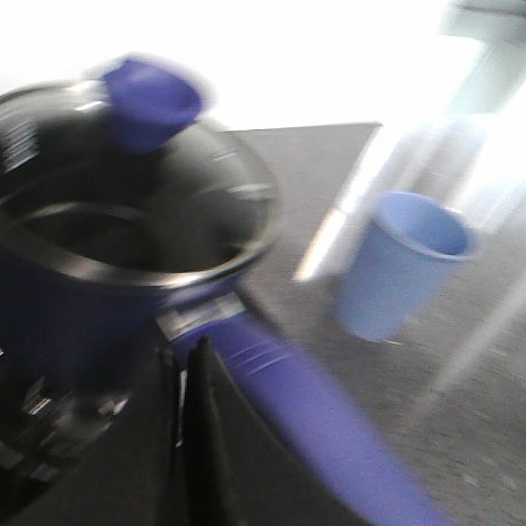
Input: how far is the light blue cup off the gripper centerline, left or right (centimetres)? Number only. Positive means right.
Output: 16.5
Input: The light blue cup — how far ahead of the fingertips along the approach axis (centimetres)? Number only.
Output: 28.6
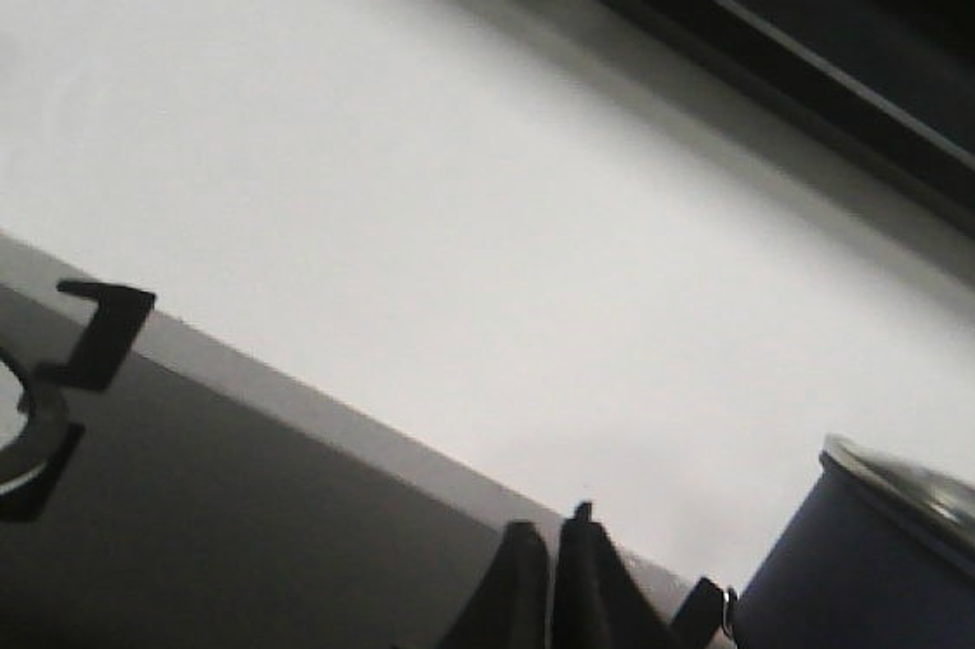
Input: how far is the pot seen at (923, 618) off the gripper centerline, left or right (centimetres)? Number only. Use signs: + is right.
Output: 12.1
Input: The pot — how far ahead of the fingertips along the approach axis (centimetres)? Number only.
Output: 13.1
